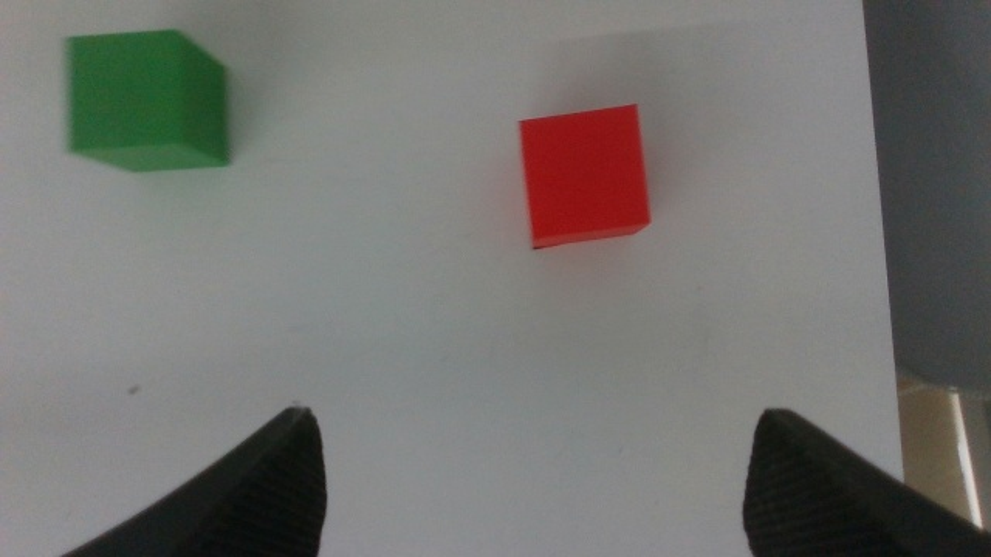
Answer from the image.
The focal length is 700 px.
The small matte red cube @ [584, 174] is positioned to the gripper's right.
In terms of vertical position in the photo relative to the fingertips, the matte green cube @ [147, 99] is further up.
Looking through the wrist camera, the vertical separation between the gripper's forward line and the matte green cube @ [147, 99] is 4cm up.
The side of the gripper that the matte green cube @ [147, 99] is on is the left.
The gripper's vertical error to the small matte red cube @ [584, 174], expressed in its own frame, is 1cm up.
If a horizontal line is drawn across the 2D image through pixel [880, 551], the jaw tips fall above it.
